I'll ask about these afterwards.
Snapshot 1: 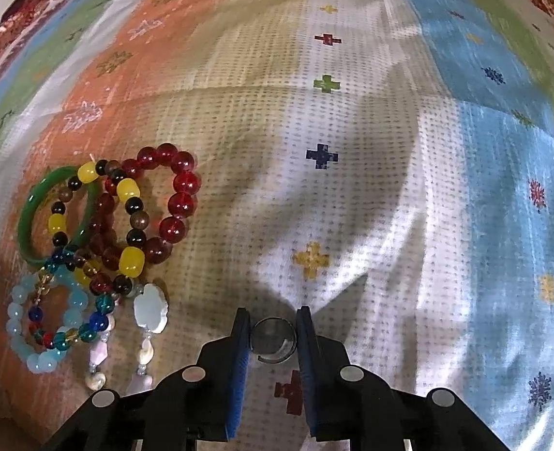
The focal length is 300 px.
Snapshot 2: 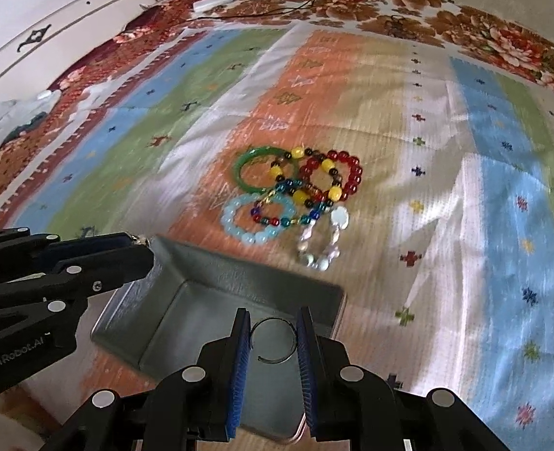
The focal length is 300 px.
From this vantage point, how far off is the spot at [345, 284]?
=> Around 9.3 in.
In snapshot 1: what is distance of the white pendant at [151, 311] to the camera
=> It's roughly 4.9 in from the lens.
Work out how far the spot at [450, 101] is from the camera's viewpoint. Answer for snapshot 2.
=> About 15.5 in from the camera.
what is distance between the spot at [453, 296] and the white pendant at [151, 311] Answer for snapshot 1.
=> Approximately 5.6 in.
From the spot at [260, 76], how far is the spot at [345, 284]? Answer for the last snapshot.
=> It comes to 15.6 in.
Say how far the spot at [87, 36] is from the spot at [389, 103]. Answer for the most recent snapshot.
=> Just about 40.6 in.
